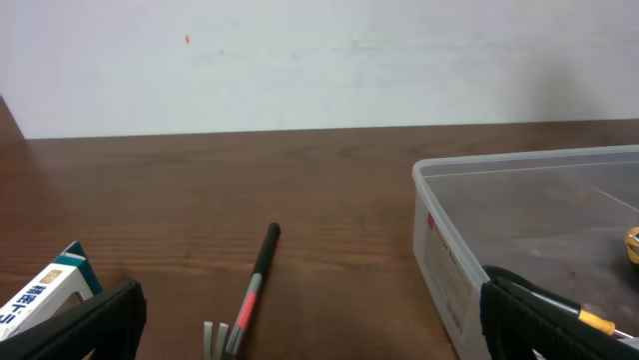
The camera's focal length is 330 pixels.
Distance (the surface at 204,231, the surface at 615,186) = 463 millimeters
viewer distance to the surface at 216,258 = 344 millimeters
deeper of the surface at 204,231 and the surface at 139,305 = the surface at 204,231
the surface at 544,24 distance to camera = 507 millimeters
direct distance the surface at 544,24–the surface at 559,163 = 311 millimeters
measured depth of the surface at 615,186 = 349 millimeters
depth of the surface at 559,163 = 328 millimeters
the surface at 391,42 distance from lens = 521 millimeters
